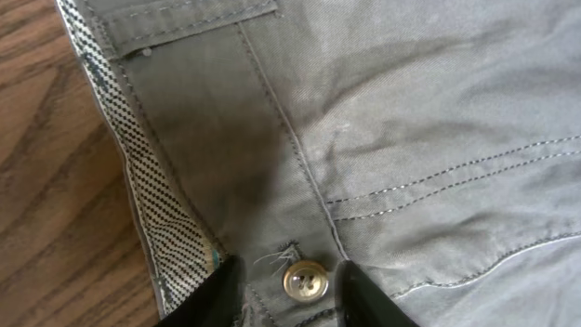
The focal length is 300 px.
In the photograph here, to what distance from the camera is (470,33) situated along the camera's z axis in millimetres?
107

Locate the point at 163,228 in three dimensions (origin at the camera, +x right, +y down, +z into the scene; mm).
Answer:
(-42, 21, 99)

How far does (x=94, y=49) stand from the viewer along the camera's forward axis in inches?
3.38

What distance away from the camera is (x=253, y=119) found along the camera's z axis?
99 millimetres

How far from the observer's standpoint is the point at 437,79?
4.24 inches

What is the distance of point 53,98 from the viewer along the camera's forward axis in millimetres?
89

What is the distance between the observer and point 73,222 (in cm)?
9.7

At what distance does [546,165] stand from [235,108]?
132 millimetres

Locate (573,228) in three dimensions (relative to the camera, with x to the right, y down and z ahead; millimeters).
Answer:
(129, 30, 136)

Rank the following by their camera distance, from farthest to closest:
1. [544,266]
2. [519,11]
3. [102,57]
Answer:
[544,266] > [519,11] > [102,57]

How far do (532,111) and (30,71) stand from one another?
176 millimetres

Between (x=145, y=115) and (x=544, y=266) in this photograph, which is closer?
(x=145, y=115)

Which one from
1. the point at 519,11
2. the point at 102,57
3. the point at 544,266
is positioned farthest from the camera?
the point at 544,266

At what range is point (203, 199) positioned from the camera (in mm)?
100

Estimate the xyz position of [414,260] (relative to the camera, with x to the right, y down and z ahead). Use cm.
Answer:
(5.1, 4.0, 12.3)

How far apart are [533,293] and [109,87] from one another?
195 millimetres

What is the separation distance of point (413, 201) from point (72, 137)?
119 millimetres

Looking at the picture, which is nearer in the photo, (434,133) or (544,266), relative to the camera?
(434,133)

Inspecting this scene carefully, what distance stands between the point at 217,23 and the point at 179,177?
4.9 centimetres

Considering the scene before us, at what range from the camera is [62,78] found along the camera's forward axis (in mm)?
88

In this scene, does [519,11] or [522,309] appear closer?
[519,11]

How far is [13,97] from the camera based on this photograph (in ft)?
0.286

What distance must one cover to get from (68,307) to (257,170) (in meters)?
0.081
